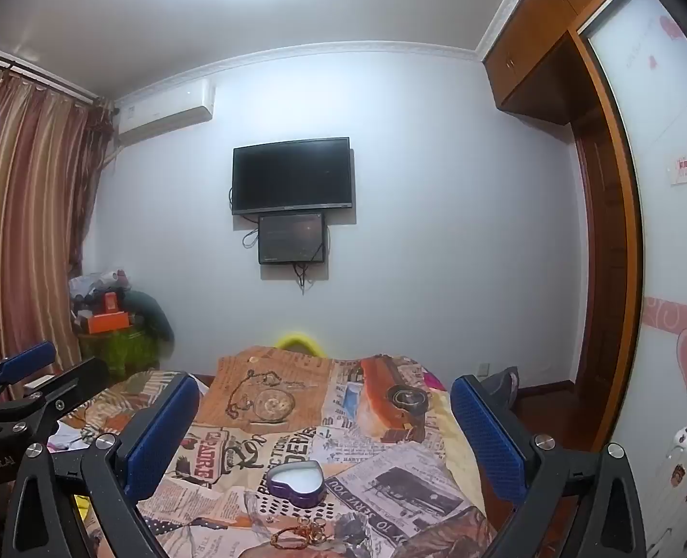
From the lens, pixel [477, 265] is about 1.7 meters away.
From the lens, pixel [238, 484] is about 0.4 meters away.
The image puts pixel [80, 351] at a depth of 1.4 meters.
In camera coordinates, pixel [151, 142] has a depth of 1.8 meters.
The Euclidean distance from pixel [342, 83] to pixel [238, 484] measures 2.1 meters.
Measured from the camera, pixel [421, 272] is 1.7 meters away.
